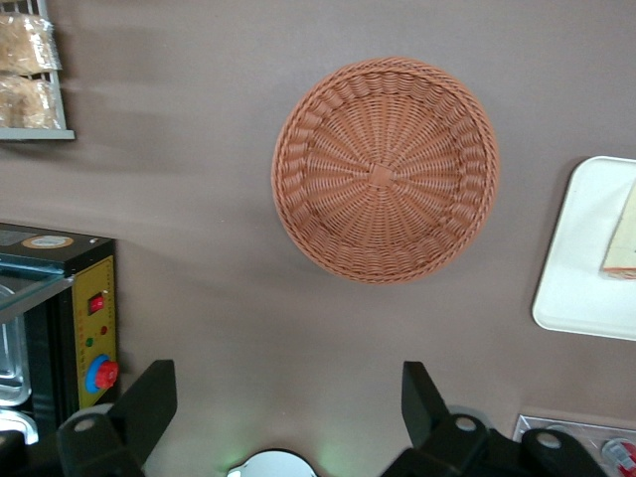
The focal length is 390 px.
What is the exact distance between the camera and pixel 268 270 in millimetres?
609

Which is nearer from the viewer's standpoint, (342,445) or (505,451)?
(505,451)

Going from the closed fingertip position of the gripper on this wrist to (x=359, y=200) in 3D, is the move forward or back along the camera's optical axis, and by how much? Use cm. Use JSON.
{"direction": "forward", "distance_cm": 39.0}

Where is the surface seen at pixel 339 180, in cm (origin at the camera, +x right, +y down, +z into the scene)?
(2.7, -9.0, 54.8)

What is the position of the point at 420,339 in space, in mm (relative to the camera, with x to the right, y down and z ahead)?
(163, 155, 625)

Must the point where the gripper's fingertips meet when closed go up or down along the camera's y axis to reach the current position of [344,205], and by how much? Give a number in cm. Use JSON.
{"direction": "up", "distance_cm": 10.8}

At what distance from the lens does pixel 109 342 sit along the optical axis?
0.62 metres

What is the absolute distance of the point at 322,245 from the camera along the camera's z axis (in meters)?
0.55

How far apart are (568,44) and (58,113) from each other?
691 mm

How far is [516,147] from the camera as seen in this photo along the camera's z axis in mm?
534

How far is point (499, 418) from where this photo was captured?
0.66m

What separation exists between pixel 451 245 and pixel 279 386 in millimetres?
375

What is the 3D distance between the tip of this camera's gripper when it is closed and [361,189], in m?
0.41

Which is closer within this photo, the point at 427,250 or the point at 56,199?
the point at 427,250

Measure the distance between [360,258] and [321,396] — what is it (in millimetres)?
269

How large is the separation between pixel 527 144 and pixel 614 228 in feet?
0.59

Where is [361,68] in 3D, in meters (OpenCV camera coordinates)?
(0.049, -0.214, 0.467)

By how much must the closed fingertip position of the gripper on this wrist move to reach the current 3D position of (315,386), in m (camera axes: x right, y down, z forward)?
(0.003, 0.192, 0.498)

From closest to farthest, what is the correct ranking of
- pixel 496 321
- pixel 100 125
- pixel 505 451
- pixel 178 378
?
pixel 505 451 → pixel 100 125 → pixel 496 321 → pixel 178 378

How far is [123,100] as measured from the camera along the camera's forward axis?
1.807 ft

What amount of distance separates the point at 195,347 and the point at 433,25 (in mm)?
606

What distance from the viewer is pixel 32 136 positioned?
19.31 inches

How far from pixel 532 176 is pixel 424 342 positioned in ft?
0.98

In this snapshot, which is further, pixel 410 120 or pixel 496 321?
pixel 496 321

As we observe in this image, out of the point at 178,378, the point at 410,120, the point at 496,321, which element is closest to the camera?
the point at 410,120

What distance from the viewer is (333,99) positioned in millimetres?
504

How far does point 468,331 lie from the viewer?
0.62 m
